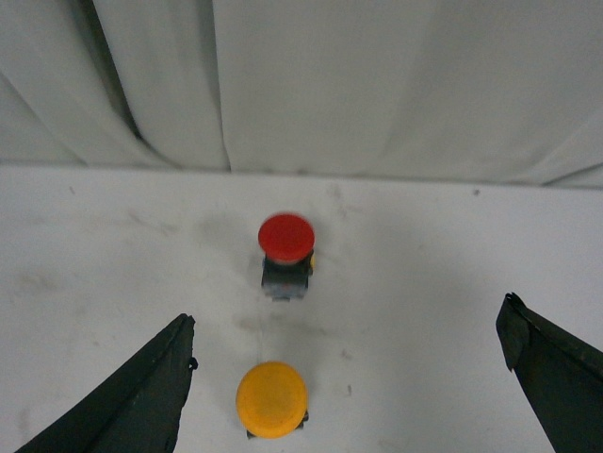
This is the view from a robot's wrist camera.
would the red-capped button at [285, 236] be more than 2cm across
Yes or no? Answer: Yes
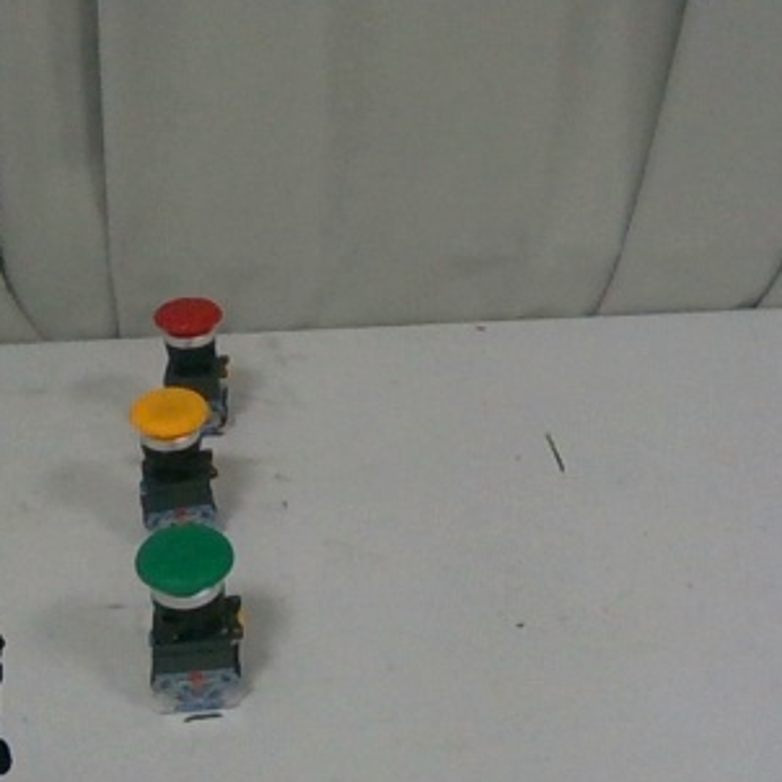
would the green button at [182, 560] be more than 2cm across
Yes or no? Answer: Yes
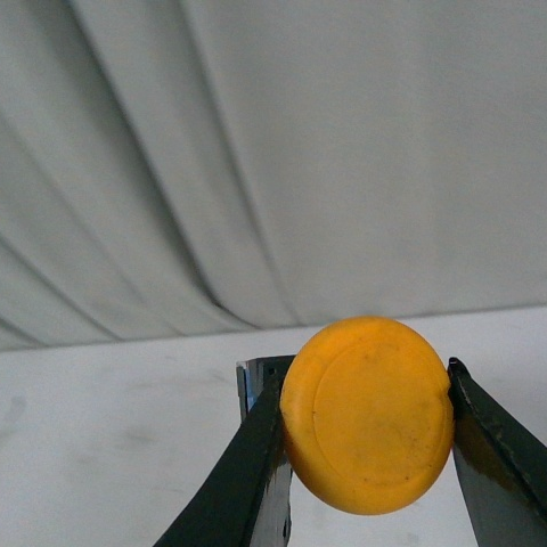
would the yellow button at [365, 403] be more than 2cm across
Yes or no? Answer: Yes
